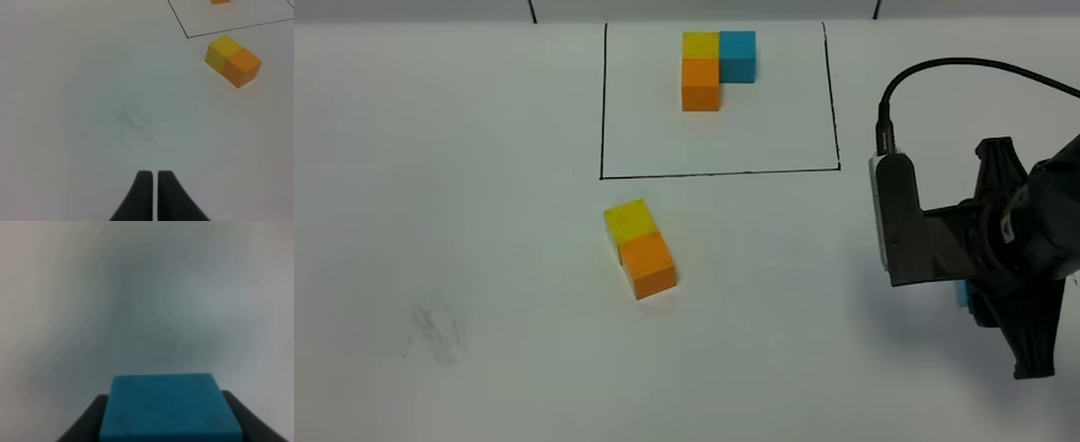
How far is the spot at pixel column 15, row 294 from me, looking through this camera?
=> 169 mm
How far is the spot at pixel column 110, row 347 from me, looking through this camera?
=> 201 mm
How far is the spot at pixel column 120, row 320 from me, looking through this camera?
=> 195 mm
How far is the spot at pixel column 90, row 237 from me, looking through this camera?
=> 168 mm
